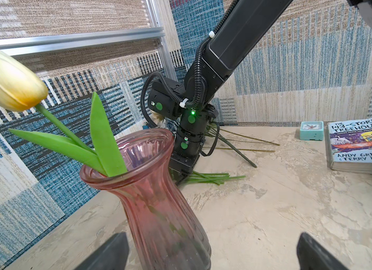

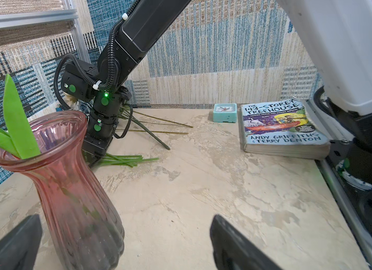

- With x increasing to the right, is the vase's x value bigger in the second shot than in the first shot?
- No.
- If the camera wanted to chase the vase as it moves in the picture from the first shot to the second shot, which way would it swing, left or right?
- Left.
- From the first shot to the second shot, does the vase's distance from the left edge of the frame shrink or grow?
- Shrink.
